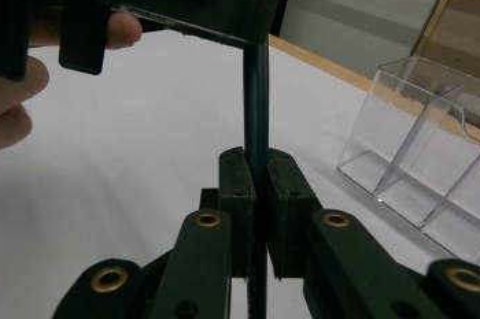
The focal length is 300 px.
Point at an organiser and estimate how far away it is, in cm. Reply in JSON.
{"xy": [429, 156], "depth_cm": 20.7}
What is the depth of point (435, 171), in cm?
20.7
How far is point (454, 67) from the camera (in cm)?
117.0
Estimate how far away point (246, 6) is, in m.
0.075
